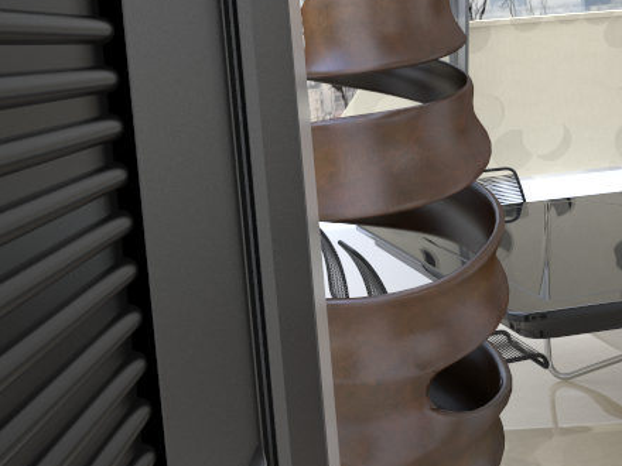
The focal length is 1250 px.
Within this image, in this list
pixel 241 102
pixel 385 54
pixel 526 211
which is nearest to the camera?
pixel 241 102

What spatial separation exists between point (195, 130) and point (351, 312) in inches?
67.2

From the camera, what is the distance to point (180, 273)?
0.95 metres

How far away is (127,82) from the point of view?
2.69ft

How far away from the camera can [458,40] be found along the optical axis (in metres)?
2.74

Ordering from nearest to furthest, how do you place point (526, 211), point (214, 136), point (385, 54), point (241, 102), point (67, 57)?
point (67, 57)
point (214, 136)
point (241, 102)
point (385, 54)
point (526, 211)

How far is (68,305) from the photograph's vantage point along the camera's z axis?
0.68 metres

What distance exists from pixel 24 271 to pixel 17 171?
0.05m

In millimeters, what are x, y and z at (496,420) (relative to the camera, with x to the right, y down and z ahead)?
(424, 426, 2866)

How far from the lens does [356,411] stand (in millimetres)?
2813

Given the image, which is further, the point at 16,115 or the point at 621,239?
the point at 621,239

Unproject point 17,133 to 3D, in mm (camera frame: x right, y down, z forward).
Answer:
(-143, -49, 628)

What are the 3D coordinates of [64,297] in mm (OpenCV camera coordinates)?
(-131, 34, 689)

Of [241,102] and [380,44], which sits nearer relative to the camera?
[241,102]

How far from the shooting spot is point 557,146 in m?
7.83

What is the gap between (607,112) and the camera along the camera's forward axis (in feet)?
25.6

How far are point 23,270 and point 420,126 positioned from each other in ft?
6.91

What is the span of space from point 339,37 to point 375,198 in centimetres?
36

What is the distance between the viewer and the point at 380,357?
8.95ft

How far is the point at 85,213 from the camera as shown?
2.43ft

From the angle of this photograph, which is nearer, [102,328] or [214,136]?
[102,328]

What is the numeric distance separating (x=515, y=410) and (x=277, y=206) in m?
4.14

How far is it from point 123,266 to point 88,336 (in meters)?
0.08
